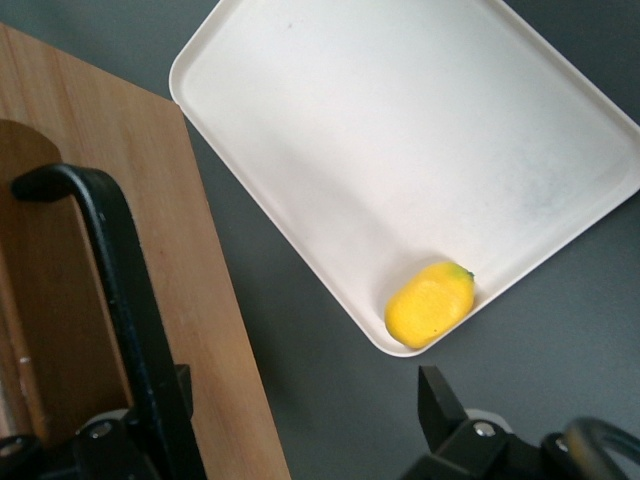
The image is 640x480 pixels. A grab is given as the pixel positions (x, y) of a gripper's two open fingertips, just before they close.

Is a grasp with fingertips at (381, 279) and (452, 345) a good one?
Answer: Yes

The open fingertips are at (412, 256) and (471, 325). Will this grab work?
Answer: Yes

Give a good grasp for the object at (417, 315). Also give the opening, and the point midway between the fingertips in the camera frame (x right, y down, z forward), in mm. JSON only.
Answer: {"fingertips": [[402, 268], [457, 332]], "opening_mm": 71, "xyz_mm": [90, 51, 331]}

